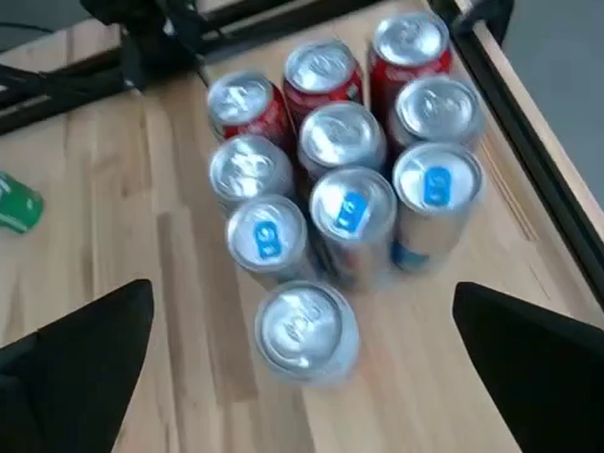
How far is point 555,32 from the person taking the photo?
1.501 meters

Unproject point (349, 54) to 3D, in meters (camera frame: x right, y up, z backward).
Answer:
(0.036, 0.132, -0.316)

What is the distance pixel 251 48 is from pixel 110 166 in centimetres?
25.5

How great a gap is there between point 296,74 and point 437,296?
219 millimetres

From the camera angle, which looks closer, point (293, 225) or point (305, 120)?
point (293, 225)

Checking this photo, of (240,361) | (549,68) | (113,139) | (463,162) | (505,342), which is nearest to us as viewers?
(505,342)

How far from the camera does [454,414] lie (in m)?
0.321

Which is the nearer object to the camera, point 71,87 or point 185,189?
point 185,189

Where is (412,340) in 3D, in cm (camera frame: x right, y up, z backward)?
(9.1, -9.5, -34.7)

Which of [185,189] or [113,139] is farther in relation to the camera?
[113,139]

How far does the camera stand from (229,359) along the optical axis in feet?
1.346

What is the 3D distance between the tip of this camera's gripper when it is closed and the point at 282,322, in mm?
145

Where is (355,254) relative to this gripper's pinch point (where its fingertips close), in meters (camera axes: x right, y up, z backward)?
(0.031, 0.000, -0.159)

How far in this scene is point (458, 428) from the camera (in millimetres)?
317

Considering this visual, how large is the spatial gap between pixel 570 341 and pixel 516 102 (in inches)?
17.42

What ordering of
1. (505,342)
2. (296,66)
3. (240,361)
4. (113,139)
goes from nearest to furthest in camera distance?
1. (505,342)
2. (296,66)
3. (240,361)
4. (113,139)

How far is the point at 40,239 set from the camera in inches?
19.93

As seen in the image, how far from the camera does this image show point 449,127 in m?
0.280

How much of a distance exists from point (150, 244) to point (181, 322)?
106mm

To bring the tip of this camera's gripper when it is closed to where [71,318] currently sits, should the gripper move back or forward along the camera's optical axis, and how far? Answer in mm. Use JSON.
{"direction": "back", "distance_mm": 33}

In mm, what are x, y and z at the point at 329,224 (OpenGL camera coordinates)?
(16, 1, -257)

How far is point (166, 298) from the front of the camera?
1.467 feet

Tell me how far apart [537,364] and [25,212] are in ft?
1.872

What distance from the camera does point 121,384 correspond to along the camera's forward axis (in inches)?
3.33

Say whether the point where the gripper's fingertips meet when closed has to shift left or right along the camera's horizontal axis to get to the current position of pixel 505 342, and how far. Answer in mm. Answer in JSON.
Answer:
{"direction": "right", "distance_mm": 40}

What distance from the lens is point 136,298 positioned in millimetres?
89
